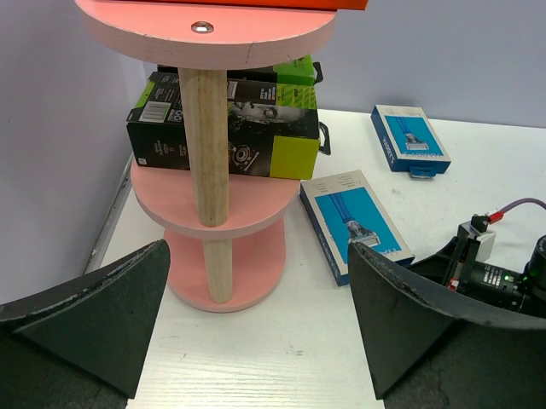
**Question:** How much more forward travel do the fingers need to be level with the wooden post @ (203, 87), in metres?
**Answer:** 0.100 m

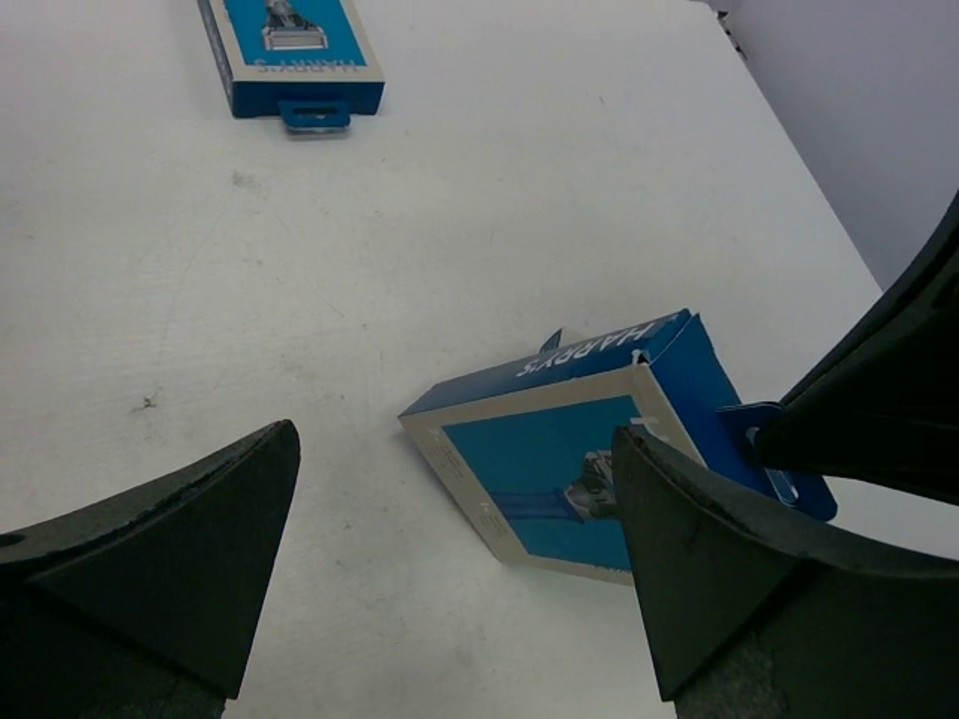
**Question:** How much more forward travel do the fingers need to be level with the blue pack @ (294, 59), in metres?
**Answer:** 0.359 m

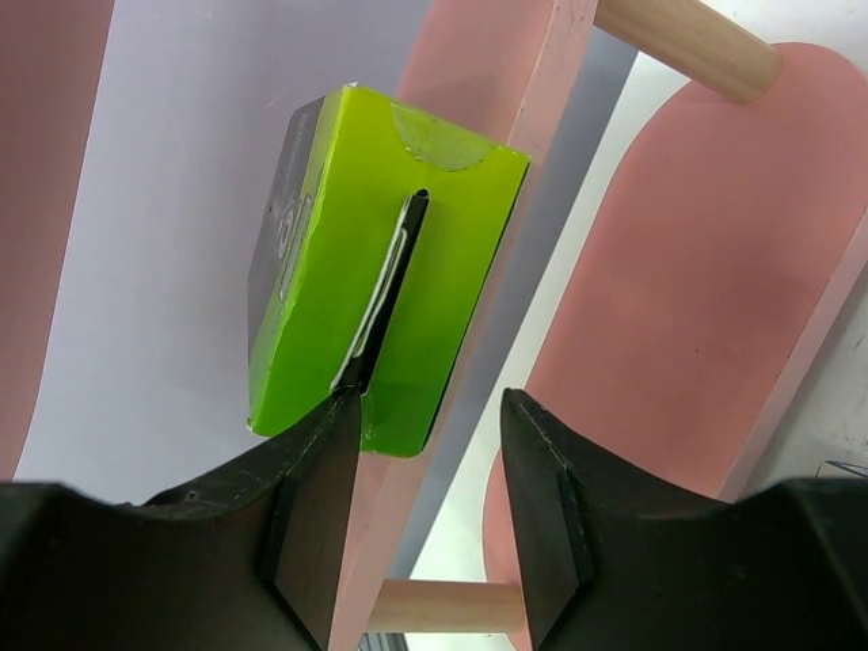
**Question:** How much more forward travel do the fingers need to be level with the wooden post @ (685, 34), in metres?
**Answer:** 0.187 m

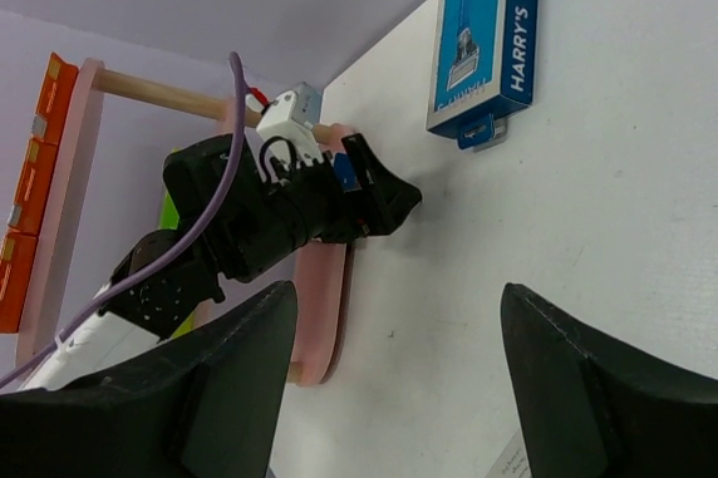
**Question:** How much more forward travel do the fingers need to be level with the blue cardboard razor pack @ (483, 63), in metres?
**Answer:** 0.287 m

